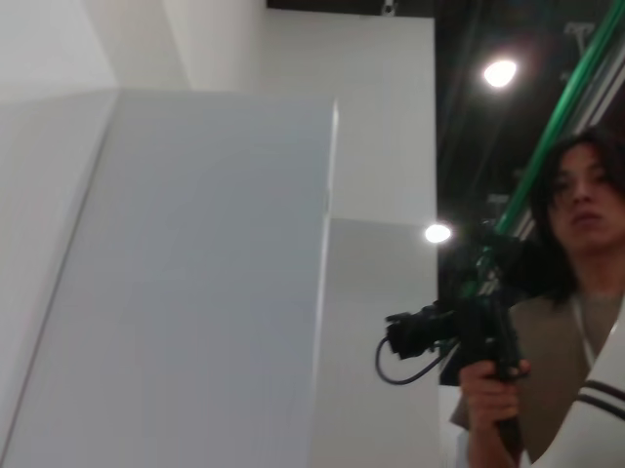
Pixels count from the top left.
Q: Which is the more faraway one, pixel (122, 354) or pixel (456, 166)?
Options: pixel (456, 166) | pixel (122, 354)
A: pixel (456, 166)
Q: Using depth, how far is pixel (118, 56) from pixel (430, 253)?
Options: 0.69 metres | 1.12 metres
A: 1.12 metres
Q: Compute the depth of pixel (364, 399) in camera coordinates.
Options: 1.59 metres | 0.81 metres
A: 1.59 metres
Q: Along the viewing direction, how far away is pixel (498, 46)?
Options: 2.08 metres | 3.77 metres | 1.14 metres
A: 3.77 metres
Q: is pixel (430, 253) closer than 4 metres to the camera
Options: No | Yes
A: Yes
